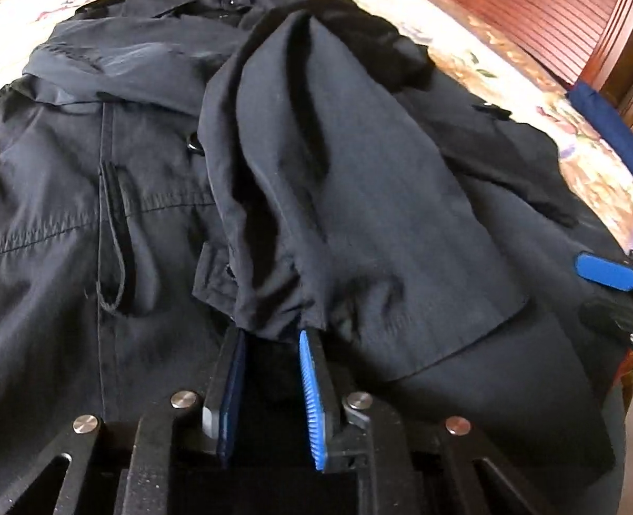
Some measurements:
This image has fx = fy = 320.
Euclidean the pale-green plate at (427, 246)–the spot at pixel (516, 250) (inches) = No pale-green plate in this image
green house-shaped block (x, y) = Green house-shaped block not visible
range the spot at pixel (19, 136) to the spot at pixel (153, 327) (inches) = 7.0
the spot at pixel (44, 406) to the spot at pixel (493, 141) straight line (inches) = 11.7
large black coat pixel = (71, 234)
